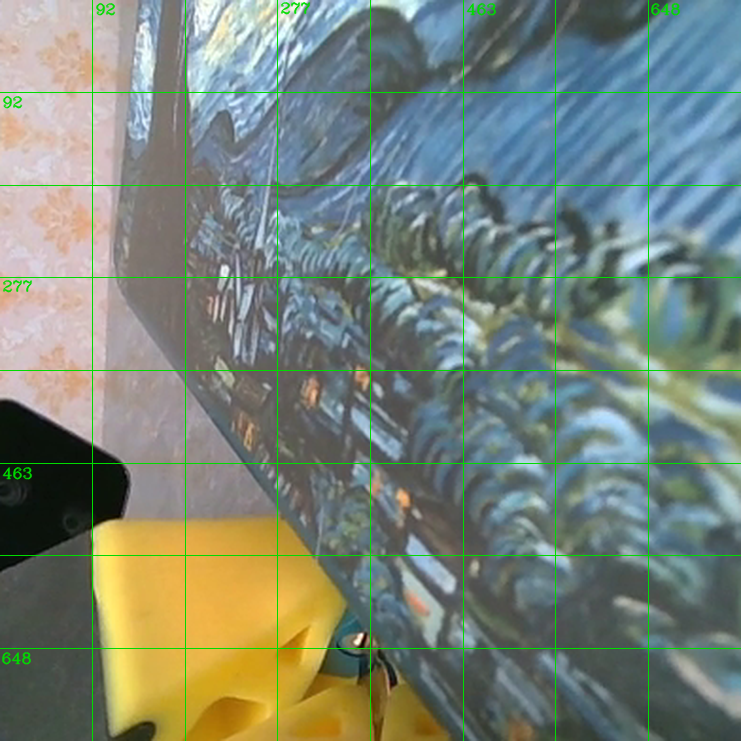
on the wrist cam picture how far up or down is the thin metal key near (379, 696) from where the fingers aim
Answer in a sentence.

In the wrist camera image, the vertical offset of the thin metal key near (379, 696) from the gripper's pointing line is 5 mm up.

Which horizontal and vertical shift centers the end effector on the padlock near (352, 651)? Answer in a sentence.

The gripper is lined up with the padlock near (352, 651) once it moves 4 mm left and 1 mm up.

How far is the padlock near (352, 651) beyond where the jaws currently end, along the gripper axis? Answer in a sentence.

For the fingertips to be even with the padlock near (352, 651), the arm must advance 12 mm.

